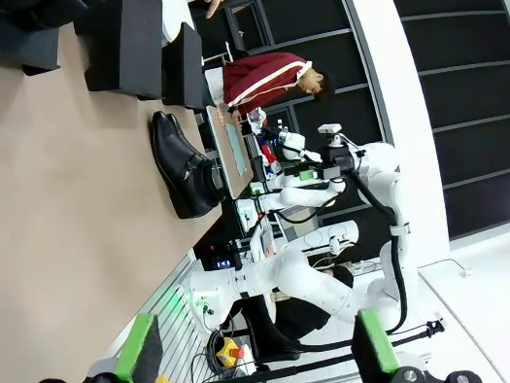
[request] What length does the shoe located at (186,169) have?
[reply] 259 mm
